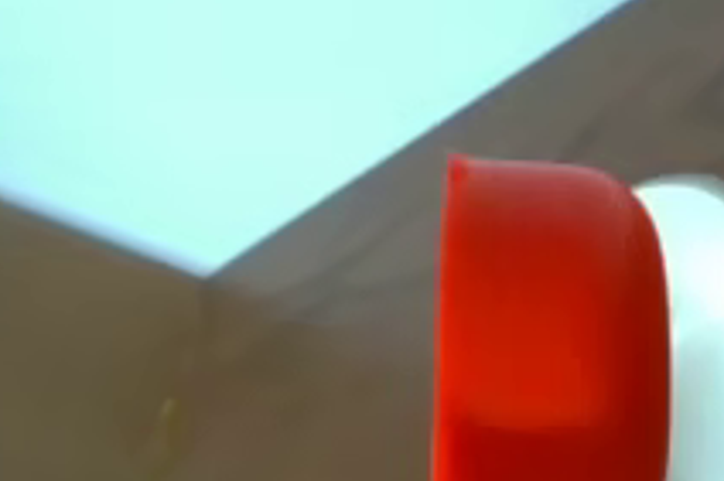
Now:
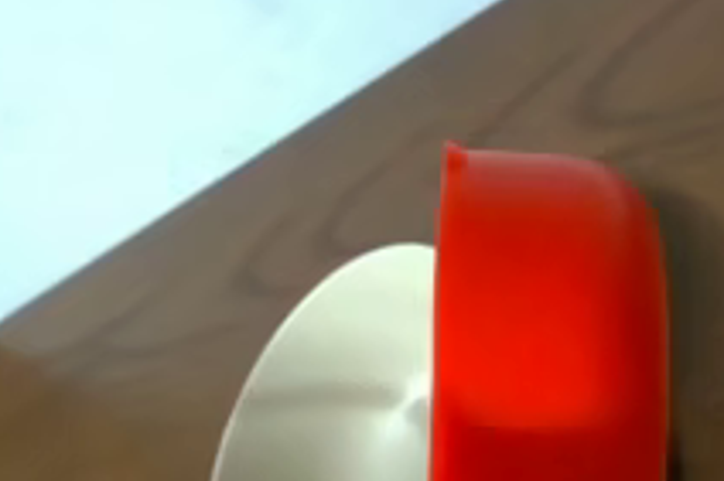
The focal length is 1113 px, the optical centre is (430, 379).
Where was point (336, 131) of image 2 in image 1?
[570, 65]
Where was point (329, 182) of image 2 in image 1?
[563, 118]
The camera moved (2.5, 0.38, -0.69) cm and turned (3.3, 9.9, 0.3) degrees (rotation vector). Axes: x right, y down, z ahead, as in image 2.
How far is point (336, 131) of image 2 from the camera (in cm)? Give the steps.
In image 1: (570, 65)
Lens distortion: small
Corrected for the turn = (570, 65) rotated by (-3.3, -9.9, -0.3) degrees = (375, 135)
Disparity in x = 375 - 336 = 39 px
Pixels from centre = 375 - 430 = -55 px
Depth = (focal length · move right - pixels from centre · move ahead) / disparity = (1113 · 2.5 - (-55) · (-0.69)) / 39 = (2782.5 - 37.95) / 39 = 2744.55 / 39 = 70.4 cm
